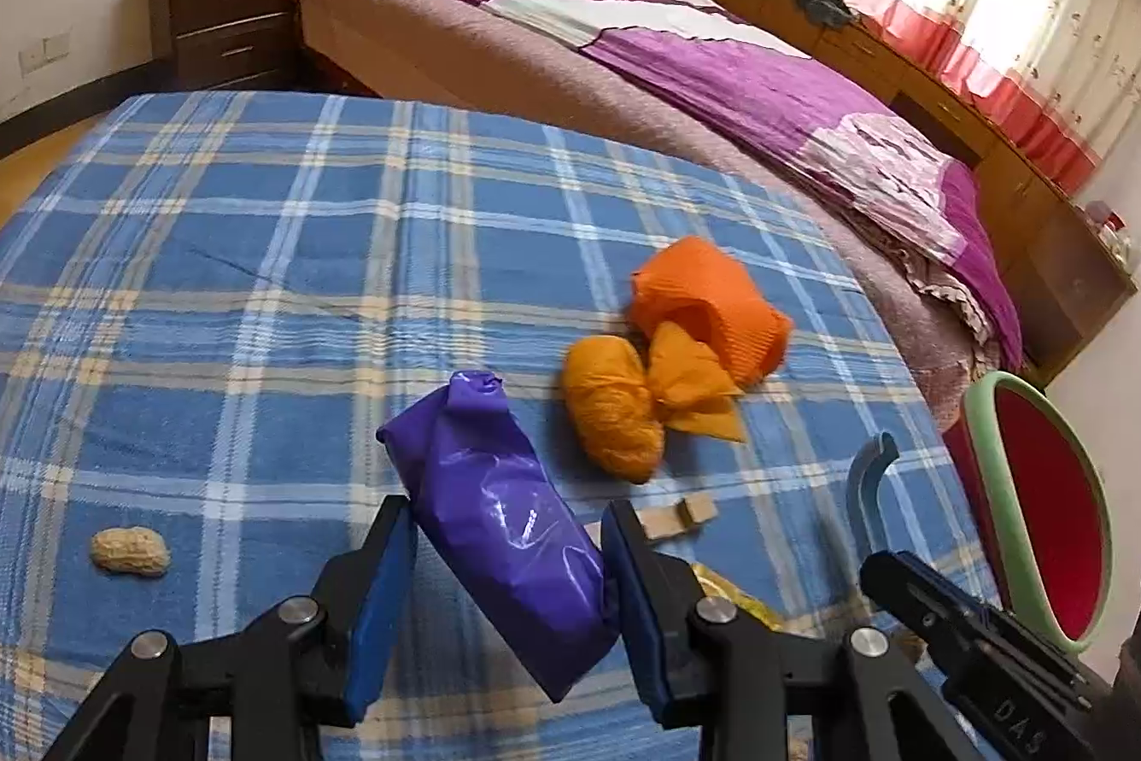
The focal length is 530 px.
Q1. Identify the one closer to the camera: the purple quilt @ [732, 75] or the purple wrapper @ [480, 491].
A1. purple wrapper

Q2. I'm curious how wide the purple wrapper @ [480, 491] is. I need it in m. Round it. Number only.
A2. 0.03

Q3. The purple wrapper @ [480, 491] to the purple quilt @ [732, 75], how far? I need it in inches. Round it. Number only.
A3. 37

